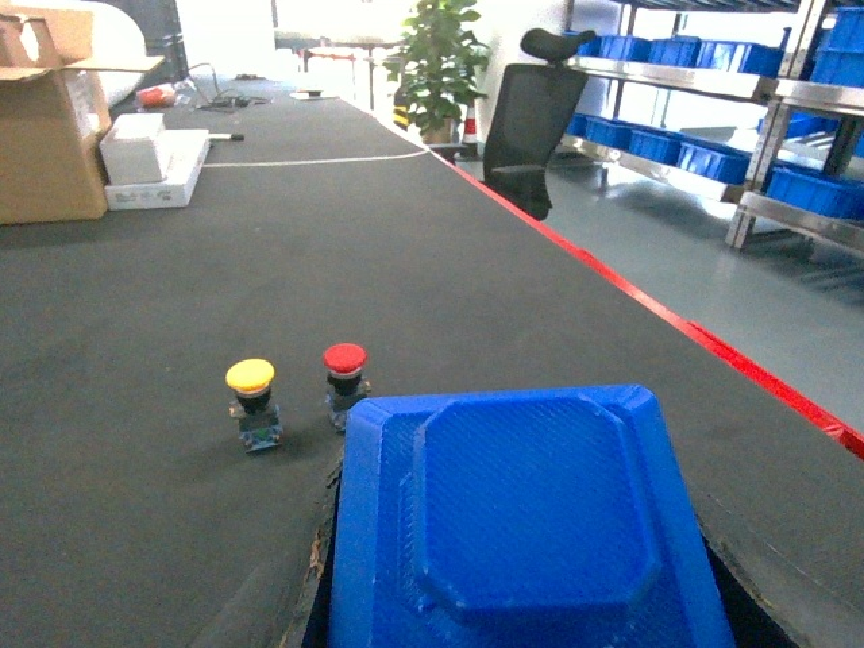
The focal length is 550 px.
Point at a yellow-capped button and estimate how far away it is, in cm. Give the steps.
Location: (250, 377)
Endpoints: (226, 377), (273, 377)
Span in the image = 273 - 226 = 47 px
Real span ≈ 3.8 cm
Distance = focal length * real span / span in the image = 550 * 3.8 / 47 = 44.5 cm
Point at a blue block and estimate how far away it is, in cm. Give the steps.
Location: (510, 519)
Endpoints: (339, 517), (693, 517)
Span in the image = 693 - 339 = 354 px
Real span ≈ 4.5 cm
Distance = focal length * real span / span in the image = 550 * 4.5 / 354 = 7.0 cm
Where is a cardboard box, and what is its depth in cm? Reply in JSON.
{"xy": [56, 120], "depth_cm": 88.9}
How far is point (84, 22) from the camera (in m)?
1.066
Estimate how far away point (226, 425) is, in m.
0.512
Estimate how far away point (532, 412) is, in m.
0.072
